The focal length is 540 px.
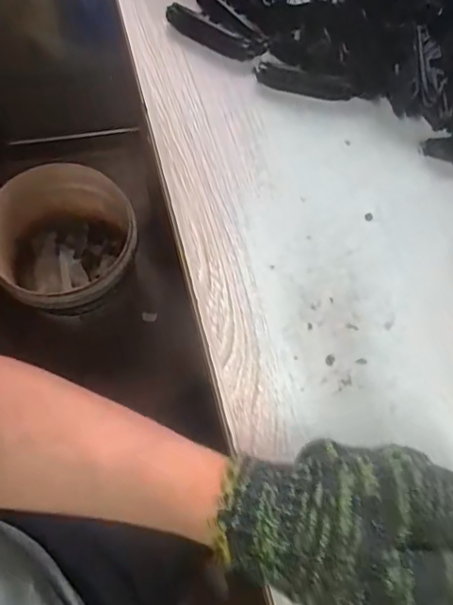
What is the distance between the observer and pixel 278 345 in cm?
36.1

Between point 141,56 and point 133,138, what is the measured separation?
0.87 meters

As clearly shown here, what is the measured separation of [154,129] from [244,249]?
0.12m

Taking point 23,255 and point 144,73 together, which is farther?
point 23,255

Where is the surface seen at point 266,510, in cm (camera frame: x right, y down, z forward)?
(1.9, 9.7, 25.9)

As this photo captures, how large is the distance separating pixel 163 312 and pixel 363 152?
770mm

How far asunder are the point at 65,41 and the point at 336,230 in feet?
3.88

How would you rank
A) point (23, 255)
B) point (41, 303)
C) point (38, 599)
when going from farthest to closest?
1. point (23, 255)
2. point (41, 303)
3. point (38, 599)

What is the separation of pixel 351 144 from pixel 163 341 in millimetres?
798

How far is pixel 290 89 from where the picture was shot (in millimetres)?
427

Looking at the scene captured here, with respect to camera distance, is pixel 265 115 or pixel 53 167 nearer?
pixel 265 115

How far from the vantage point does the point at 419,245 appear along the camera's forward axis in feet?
1.29

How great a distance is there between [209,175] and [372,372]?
0.18 meters

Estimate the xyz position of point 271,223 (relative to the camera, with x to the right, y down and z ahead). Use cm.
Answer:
(3.3, -5.8, 39.1)

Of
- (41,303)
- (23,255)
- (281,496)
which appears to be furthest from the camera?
(23,255)

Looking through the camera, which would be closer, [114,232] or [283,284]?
[283,284]

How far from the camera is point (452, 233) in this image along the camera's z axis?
1.305ft

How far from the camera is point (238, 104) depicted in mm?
435

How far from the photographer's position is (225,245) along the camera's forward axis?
38.1cm

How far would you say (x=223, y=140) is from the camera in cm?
41.9

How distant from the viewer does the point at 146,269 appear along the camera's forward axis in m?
1.11

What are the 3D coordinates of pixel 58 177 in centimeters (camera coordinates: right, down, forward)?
(-31.5, -23.6, 100.6)

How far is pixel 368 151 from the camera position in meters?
0.42
